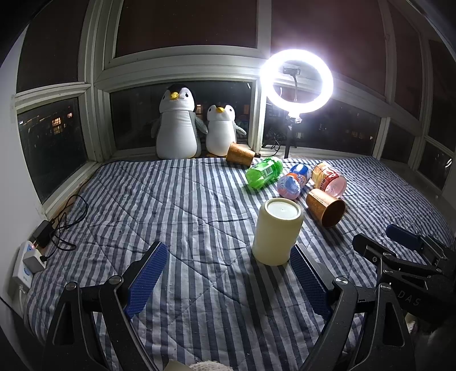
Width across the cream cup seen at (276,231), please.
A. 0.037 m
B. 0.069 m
B
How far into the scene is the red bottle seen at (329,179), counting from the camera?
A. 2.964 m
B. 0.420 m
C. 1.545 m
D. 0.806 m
B
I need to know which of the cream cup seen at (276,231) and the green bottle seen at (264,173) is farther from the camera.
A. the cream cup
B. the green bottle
B
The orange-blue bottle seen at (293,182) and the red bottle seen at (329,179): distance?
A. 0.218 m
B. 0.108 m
B
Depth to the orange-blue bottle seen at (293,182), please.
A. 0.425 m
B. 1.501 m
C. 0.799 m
A
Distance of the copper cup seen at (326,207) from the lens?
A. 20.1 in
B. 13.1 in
B
